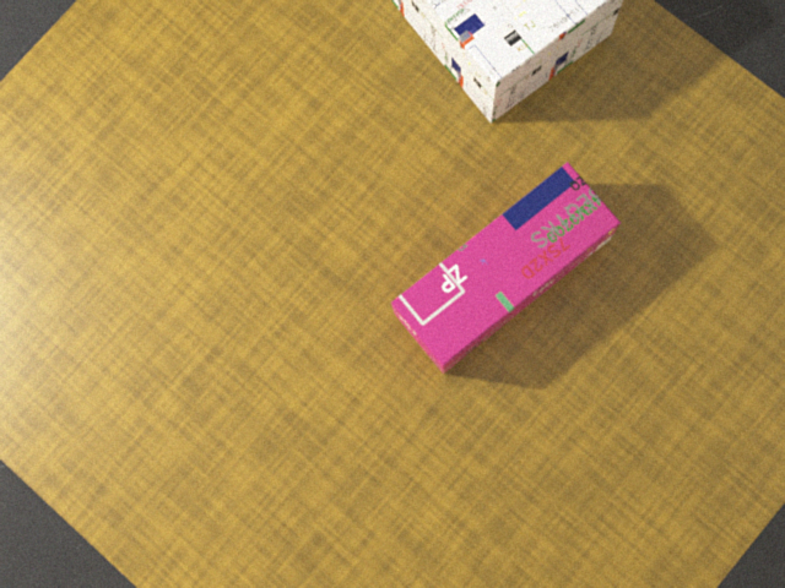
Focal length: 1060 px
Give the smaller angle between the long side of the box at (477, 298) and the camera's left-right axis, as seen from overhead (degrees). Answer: 39°
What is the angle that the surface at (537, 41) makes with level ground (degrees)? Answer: 1°
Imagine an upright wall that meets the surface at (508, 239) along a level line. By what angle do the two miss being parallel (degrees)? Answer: 90°
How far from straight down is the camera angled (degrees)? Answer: 10°
